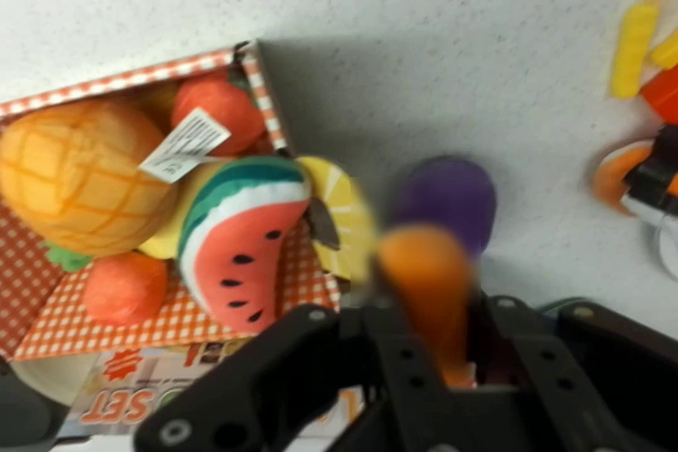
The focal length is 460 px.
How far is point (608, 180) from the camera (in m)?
0.30
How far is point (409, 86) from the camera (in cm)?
29.3
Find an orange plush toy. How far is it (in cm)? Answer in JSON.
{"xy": [425, 270], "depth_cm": 14.4}
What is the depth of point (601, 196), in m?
0.31
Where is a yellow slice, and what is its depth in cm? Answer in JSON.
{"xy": [347, 214], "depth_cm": 21.7}
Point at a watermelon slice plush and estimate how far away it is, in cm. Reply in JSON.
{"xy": [243, 257], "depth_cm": 22.3}
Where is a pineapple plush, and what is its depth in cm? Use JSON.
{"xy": [80, 179], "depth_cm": 20.7}
